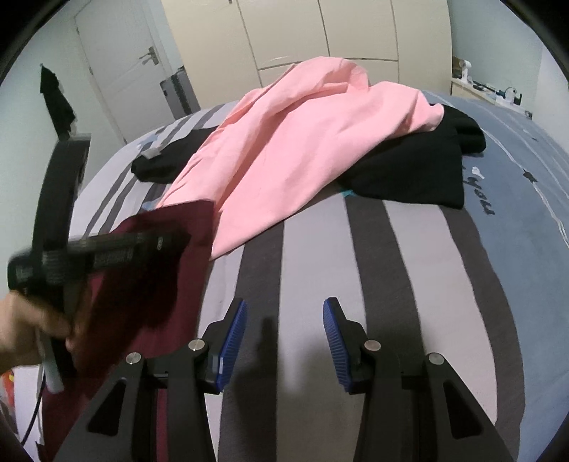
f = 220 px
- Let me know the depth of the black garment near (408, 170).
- 0.190 metres
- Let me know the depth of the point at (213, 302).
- 0.174 metres
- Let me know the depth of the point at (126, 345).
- 0.156 metres
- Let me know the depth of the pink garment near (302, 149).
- 0.208 metres
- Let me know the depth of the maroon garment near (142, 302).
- 0.173 metres
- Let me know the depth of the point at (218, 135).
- 0.263 metres
